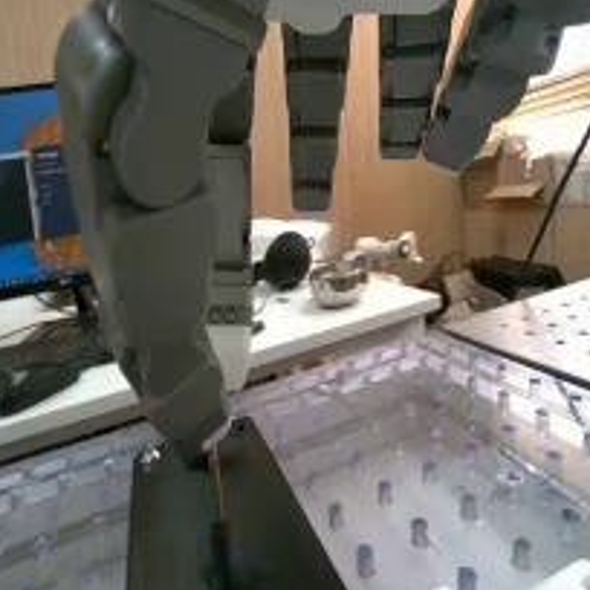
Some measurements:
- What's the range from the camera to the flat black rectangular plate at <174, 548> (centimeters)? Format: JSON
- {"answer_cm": 15.0}
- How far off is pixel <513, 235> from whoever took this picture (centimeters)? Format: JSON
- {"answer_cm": 280.7}
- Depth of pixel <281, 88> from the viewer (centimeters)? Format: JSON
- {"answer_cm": 252.7}
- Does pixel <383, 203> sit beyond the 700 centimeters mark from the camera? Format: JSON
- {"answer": false}
